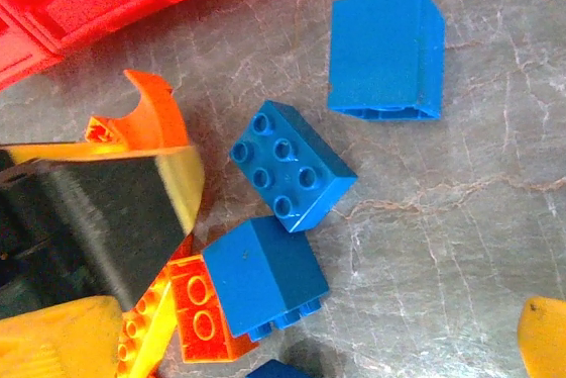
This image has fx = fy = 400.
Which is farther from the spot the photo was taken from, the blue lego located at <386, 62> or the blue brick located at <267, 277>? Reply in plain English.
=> Comparing the blue brick located at <267, 277> and the blue lego located at <386, 62>, the more distant object is the blue brick.
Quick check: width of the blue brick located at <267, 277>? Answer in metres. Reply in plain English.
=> The breadth of the blue brick located at <267, 277> is about 0.042 metres.
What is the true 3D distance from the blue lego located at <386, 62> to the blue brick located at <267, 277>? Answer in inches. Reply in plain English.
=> In the real scene, the blue lego located at <386, 62> and the blue brick located at <267, 277> are separated by 3.5 inches, point to point.
